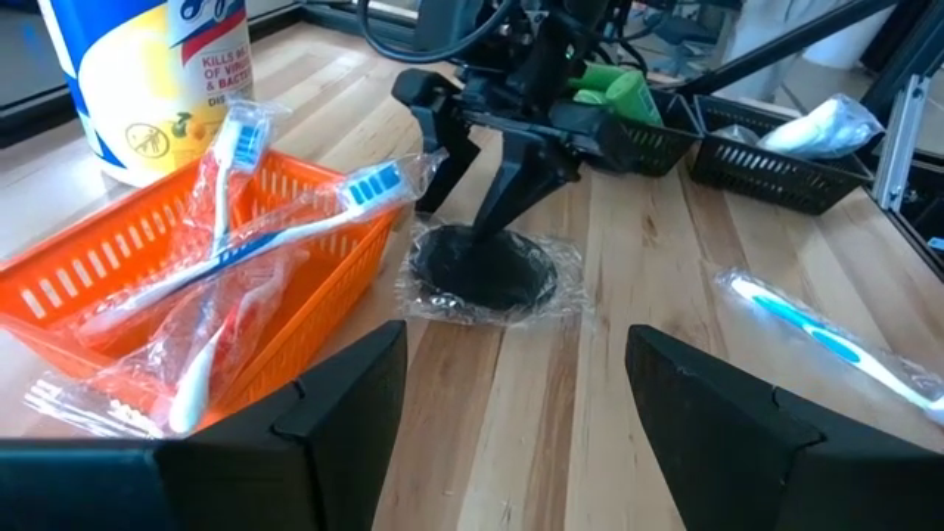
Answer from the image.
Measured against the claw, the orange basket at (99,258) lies left.
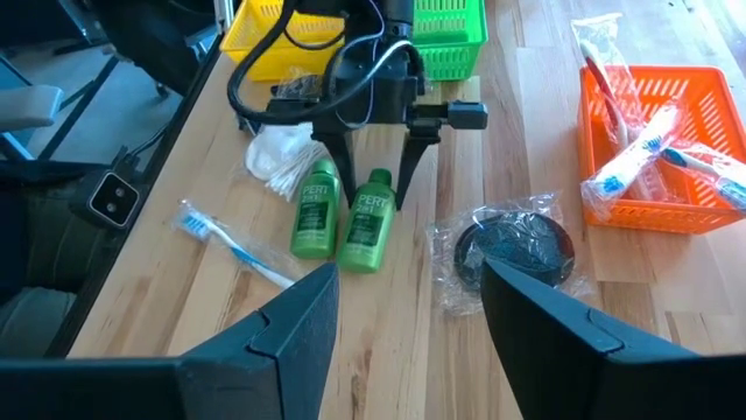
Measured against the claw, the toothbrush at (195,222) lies left.
